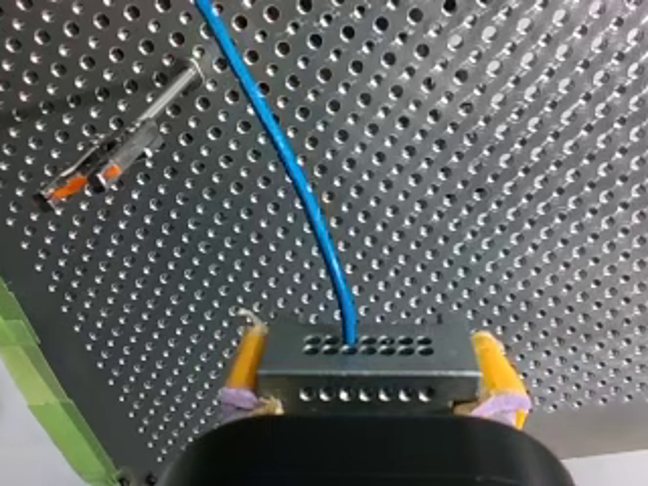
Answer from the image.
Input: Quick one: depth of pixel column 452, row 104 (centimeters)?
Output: 37.6 centimeters
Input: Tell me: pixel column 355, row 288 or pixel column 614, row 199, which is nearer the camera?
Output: pixel column 614, row 199
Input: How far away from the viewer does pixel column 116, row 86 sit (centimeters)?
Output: 39.5 centimeters
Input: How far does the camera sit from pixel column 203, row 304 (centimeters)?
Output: 47.9 centimeters
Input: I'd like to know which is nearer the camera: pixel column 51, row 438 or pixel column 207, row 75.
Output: pixel column 207, row 75
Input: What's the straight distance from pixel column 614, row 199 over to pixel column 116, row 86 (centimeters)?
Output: 33.0 centimeters
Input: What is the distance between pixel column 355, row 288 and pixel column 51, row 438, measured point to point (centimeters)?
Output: 33.7 centimeters
